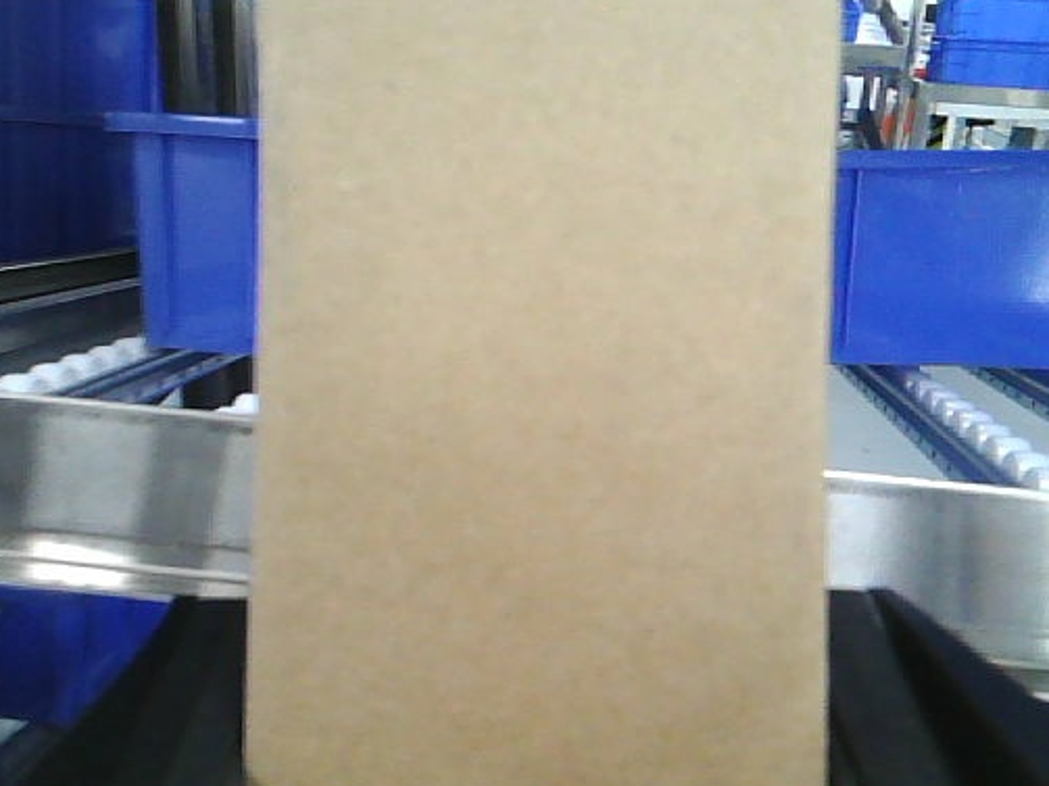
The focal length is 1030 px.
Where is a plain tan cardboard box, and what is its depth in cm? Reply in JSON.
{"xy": [541, 390], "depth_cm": 7.8}
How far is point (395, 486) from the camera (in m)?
0.079
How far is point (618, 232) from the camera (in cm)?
7.7
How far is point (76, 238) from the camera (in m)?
1.042
